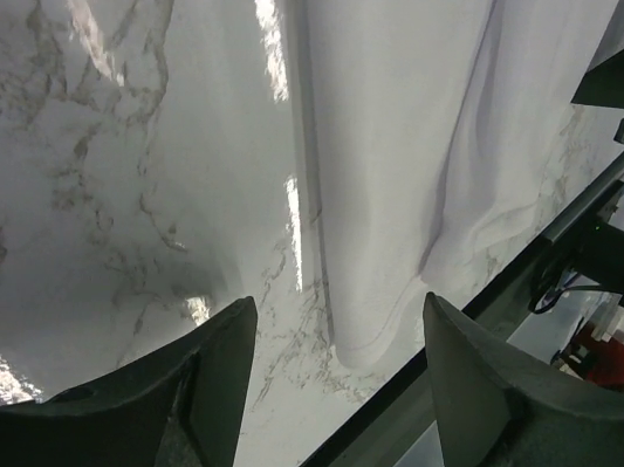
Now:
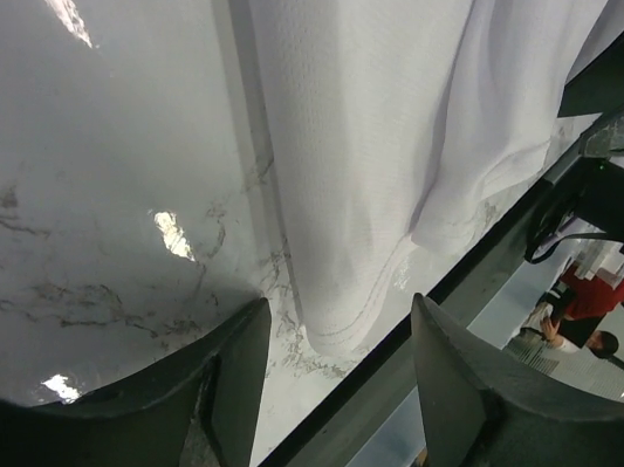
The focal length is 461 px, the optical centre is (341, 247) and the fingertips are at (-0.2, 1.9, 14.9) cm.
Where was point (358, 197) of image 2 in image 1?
[379, 241]
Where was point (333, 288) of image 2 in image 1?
[359, 309]
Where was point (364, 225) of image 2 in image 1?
[383, 261]
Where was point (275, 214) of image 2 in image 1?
[318, 251]
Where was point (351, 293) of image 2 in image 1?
[373, 315]
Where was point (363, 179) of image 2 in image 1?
[383, 228]
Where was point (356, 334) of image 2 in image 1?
[376, 351]
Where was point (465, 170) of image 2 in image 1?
[461, 223]
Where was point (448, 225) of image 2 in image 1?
[450, 266]
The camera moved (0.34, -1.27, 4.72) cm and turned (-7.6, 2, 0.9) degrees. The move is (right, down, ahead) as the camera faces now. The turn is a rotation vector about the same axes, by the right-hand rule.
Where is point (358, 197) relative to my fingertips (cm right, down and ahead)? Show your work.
Same point in image 1: (379, 241)
Lens distortion: small
Without the rotation = (379, 241) rotated by (7.6, -2, -0.9) degrees = (363, 179)
Shift in y = 179 − 197 = -18 px
Pixels from centre = 179 − 247 = -68 px
Depth = (focal length × move down − pixels from centre × move ahead) ÷ shift = (461 × (-1.27) − (-68) × 4.72) ÷ (-18) = (-585.47 − (-320.96)) ÷ (-18) = -264.51 ÷ (-18) = 14.7 cm
Right of the camera = (x − centre x) × depth ÷ focal length = (358 − 341) × 14.7 ÷ 461 = 0.5 cm
Down from the camera = (y − centre y) × depth ÷ focal length = (197 − 247) × 14.7 ÷ 461 = -1.6 cm
Offset = (right, down, depth) − fingertips = (0.5, -1.6, 14.7) − (-0.2, 1.9, 14.9) = (0.7, -3.5, -0.2) cm
Between the fingers? no
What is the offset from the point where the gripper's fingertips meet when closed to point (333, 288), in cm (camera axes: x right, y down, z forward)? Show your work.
Same point in image 1: (359, 309)
Lens distortion: small
Without the rotation = (359, 309) rotated by (7.6, -2, -0.9) degrees = (343, 247)
Shift in y = 247 − 288 = -41 px
Pixels from centre = 247 − 247 = 0 px
Depth = (focal length × move down − pixels from centre × move ahead) ÷ shift = (461 × (-1.27) − 0 × 4.72) ÷ (-41) = (-585.47 − 0) ÷ (-41) = -585.47 ÷ (-41) = 14.3 cm
Right of the camera = (x − centre x) × depth ÷ focal length = (333 − 341) × 14.3 ÷ 461 = -0.2 cm
Down from the camera = (y − centre y) × depth ÷ focal length = (288 − 247) × 14.3 ÷ 461 = 1.3 cm
Offset = (right, down, depth) − fingertips = (-0.2, 1.3, 14.3) − (-0.2, 1.9, 14.9) = (0.0, -0.6, -0.6) cm
Between the fingers? yes
